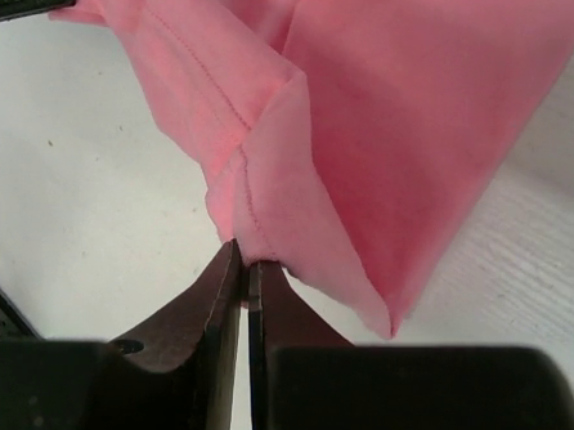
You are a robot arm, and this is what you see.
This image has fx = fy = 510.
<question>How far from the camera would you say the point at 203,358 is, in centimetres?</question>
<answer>About 6.6 centimetres.</answer>
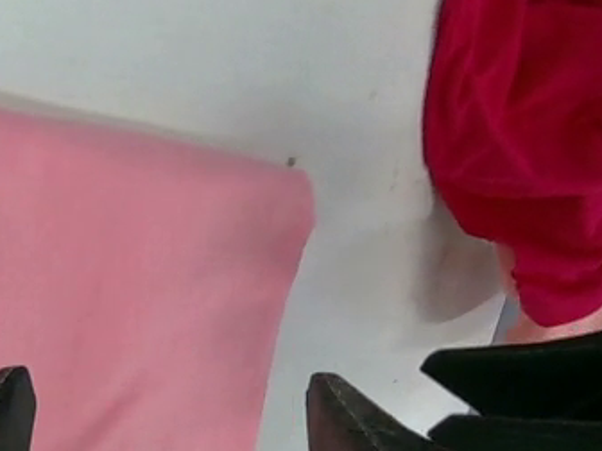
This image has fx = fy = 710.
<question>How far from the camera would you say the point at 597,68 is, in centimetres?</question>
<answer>About 46.9 centimetres.</answer>
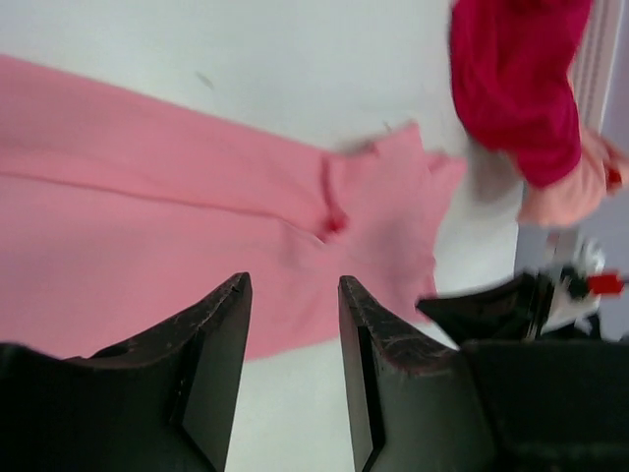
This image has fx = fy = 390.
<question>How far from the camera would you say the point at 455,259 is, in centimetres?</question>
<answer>About 57.3 centimetres.</answer>
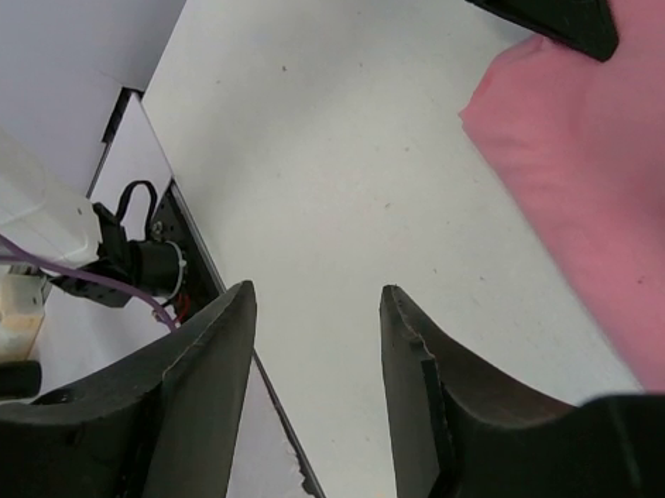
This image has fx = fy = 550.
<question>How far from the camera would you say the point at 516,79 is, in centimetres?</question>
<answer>About 31.6 centimetres.</answer>
